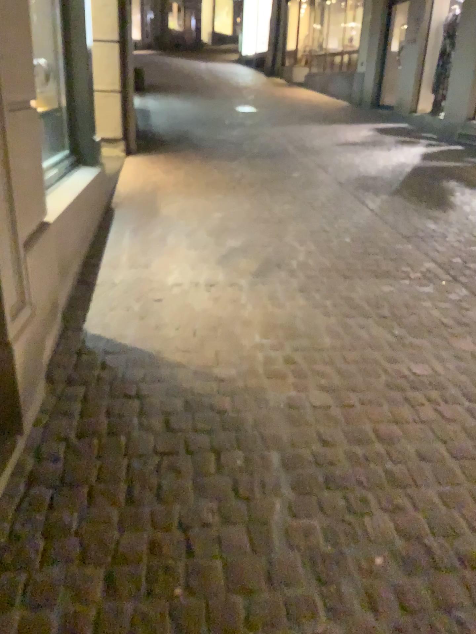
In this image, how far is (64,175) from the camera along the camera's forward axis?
3.23 meters

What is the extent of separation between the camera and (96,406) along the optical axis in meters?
2.06

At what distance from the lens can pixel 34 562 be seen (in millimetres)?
1455

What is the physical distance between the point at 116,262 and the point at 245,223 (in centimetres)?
123

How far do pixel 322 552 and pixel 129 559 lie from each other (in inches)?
21.5

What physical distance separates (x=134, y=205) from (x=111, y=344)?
7.05 feet

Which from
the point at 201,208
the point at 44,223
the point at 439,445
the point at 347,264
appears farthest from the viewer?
the point at 201,208

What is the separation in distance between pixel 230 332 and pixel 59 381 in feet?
2.78

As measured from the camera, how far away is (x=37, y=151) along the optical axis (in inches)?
80.4

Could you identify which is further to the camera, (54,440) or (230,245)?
(230,245)

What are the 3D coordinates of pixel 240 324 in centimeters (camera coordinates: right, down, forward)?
(2, 7, 271)

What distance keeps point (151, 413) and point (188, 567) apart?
688 millimetres

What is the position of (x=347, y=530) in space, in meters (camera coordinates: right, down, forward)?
(0.33, 0.66, 1.61)

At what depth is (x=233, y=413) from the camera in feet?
6.82

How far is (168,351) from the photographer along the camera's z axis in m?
2.44

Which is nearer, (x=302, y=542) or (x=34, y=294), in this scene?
(x=302, y=542)

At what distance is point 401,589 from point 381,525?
219mm

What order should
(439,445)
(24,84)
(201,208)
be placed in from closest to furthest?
(24,84)
(439,445)
(201,208)

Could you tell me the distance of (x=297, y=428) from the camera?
2014mm

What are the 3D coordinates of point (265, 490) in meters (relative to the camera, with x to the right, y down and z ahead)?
(0.09, 0.59, 1.74)

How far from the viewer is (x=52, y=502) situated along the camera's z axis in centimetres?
164

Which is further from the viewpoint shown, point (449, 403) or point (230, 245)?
point (230, 245)

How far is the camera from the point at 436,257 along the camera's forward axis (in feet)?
12.4
